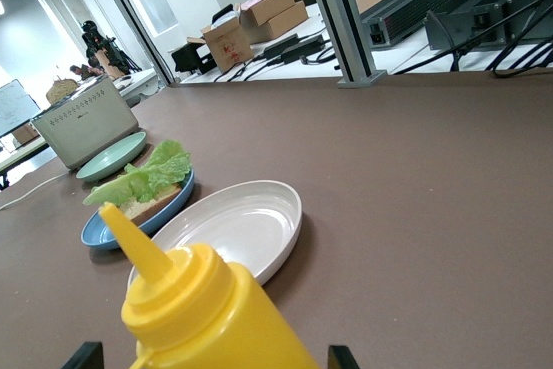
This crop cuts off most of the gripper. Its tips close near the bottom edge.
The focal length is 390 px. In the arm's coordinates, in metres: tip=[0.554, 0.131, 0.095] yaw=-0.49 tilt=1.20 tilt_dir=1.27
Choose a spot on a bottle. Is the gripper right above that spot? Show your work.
Bottle: at (222, 356)
Going straight down, the gripper lands: below the image
Gap right in the image ≈ 0.021 m
Gap up in the image ≈ -0.032 m, after correcting for the viewing angle (in raw pixels, the point is above the landing spot)
Image right, in the arm's axes = (cos(yaw), sin(yaw)) = (cos(-0.49), sin(-0.49)) = (0.882, -0.471)
Image up, in the arm's axes = (-sin(yaw), cos(yaw)) = (0.471, 0.882)
Move = gap right × image right + gap up × image up = 0.021 × (0.882, -0.471) + (-0.032) × (0.471, 0.882) = (0.003, -0.038) m
New position = tip + move = (0.554, 0.131) + (0.003, -0.038) = (0.557, 0.093) m
Distance to move = √(0.003² + (-0.038)²) = 0.038 m
Lined up (within 0.02 m)? 0.038 ≥ 0.02, so no
